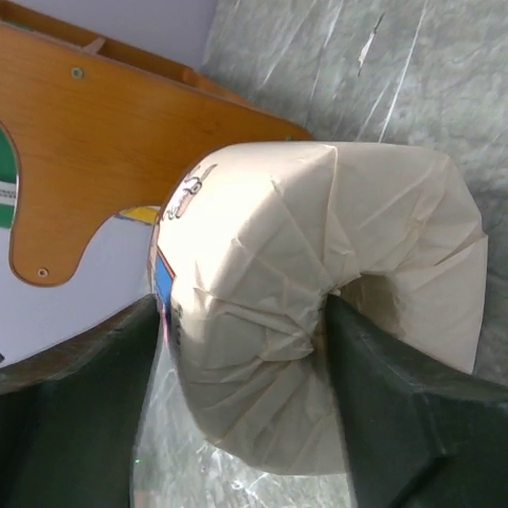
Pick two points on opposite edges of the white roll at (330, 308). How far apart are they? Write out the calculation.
True size ≈ 11.0 cm
Edge pixels: (161, 308), (482, 308)
Apparent size = 482 - 161 = 321 px
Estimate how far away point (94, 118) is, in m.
0.236
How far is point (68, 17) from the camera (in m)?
0.624
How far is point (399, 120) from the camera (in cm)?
21.2
